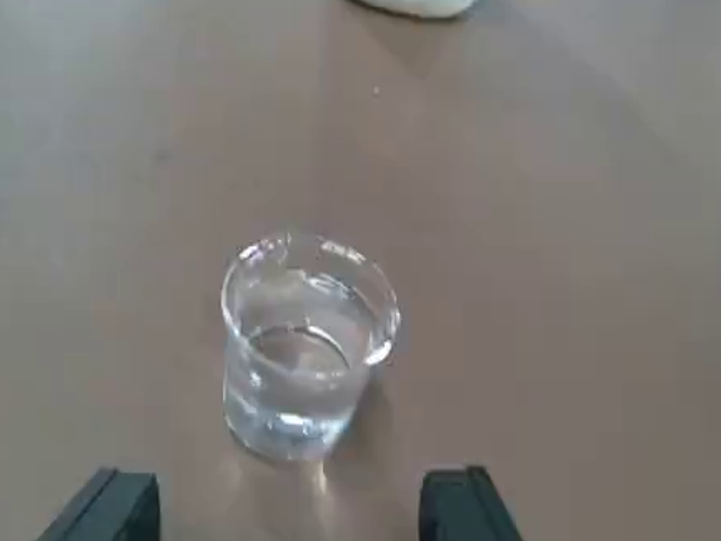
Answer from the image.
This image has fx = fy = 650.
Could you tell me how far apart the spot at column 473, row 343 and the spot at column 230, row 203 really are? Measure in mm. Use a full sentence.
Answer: The straight-line distance between the spot at column 473, row 343 and the spot at column 230, row 203 is 141 mm.
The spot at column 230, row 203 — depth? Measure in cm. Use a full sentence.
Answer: Measured from the camera, the spot at column 230, row 203 is 33.2 cm away.
